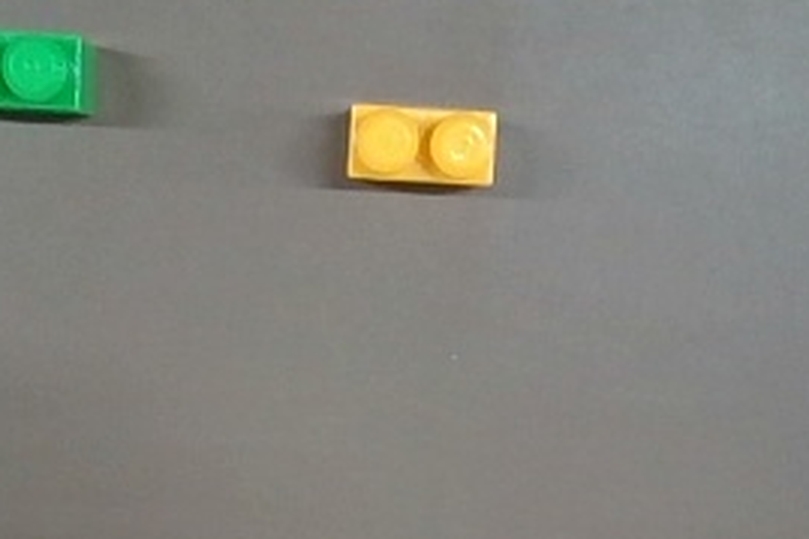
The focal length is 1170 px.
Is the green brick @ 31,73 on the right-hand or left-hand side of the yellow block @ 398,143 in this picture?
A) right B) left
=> B
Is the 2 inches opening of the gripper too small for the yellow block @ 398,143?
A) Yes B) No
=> B
